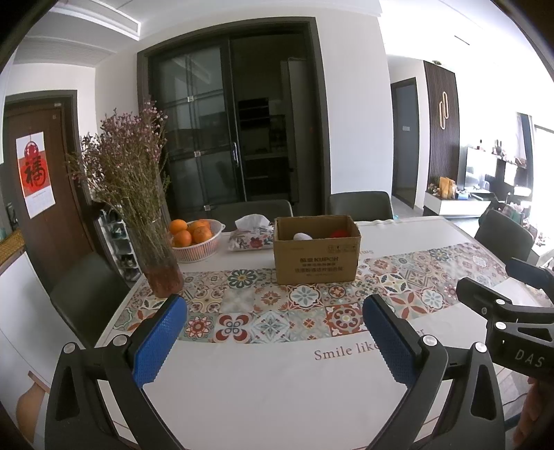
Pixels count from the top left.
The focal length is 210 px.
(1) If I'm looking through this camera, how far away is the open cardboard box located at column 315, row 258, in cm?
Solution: 55.8cm.
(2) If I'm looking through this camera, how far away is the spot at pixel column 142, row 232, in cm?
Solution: 49.1cm.
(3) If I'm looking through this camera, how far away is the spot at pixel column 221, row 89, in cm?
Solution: 141.4cm.
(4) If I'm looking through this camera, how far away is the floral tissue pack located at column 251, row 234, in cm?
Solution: 79.8cm.
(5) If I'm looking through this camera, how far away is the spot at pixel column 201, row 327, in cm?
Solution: 48.4cm.
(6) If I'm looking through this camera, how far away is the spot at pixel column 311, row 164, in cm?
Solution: 183.7cm.
